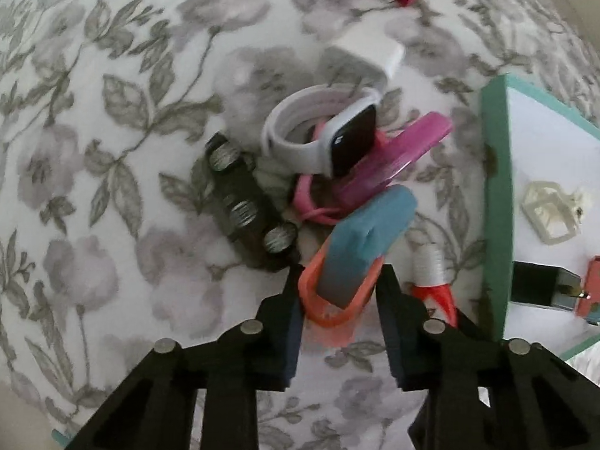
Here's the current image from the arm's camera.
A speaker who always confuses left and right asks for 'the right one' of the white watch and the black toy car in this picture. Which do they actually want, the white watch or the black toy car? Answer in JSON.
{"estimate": "the black toy car"}
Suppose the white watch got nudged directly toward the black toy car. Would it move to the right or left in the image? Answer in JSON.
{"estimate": "left"}
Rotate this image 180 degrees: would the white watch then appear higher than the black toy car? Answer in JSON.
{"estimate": "no"}
